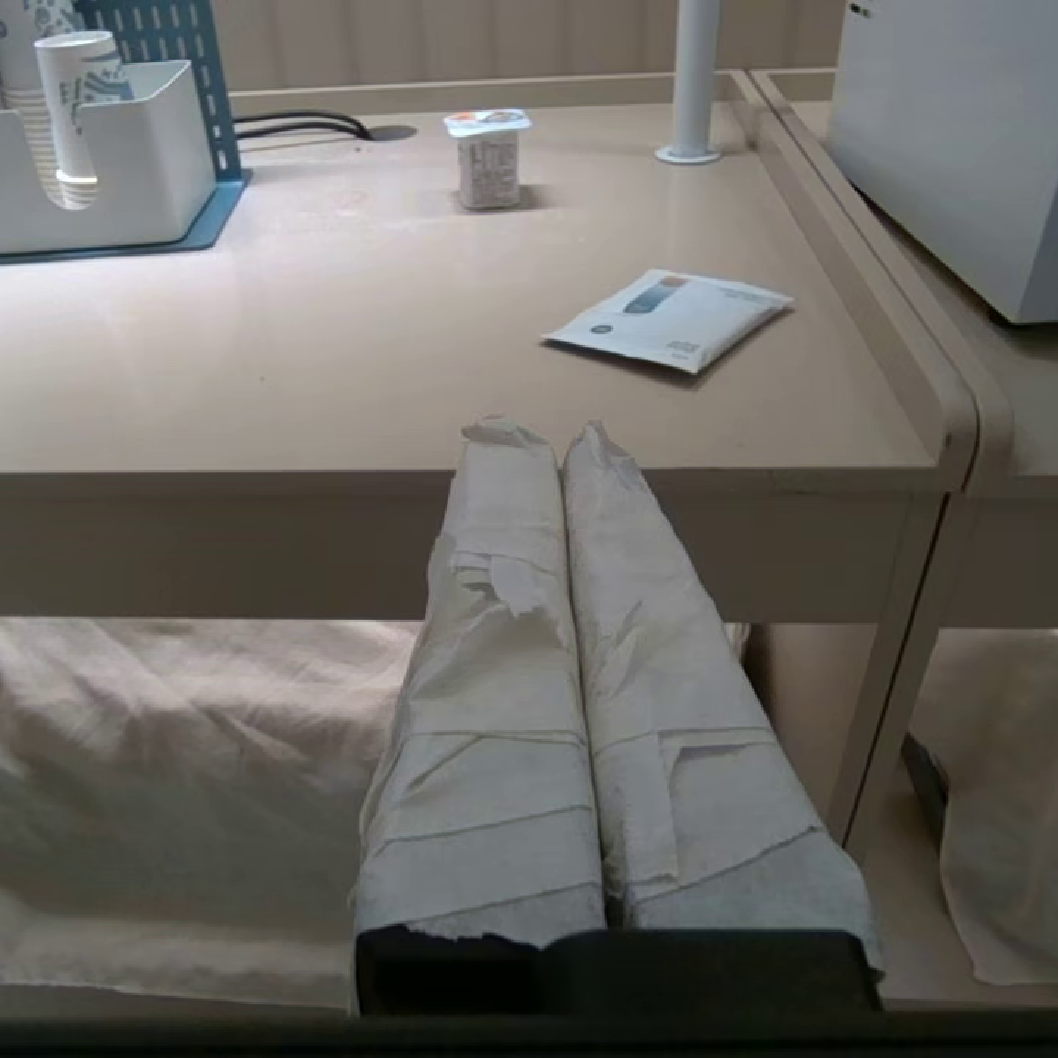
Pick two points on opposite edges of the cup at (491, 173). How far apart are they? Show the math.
True span ≈ 7.1 cm
Opposite edges: (486, 111), (495, 209)
Span in pixels = √((495 − 486)² + (209 − 111)²) = 98 px
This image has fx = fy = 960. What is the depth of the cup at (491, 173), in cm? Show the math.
Depth = focal length × true span / span in pixels = 960 × 7.1 / 98 = 69.6 cm
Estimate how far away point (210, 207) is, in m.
0.765
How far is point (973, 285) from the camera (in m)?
0.542
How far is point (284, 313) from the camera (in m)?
0.599
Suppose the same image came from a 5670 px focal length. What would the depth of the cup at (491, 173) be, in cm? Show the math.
Depth = focal length × true span / span in pixels = 5670 × 7.1 / 98 = 410.8 cm
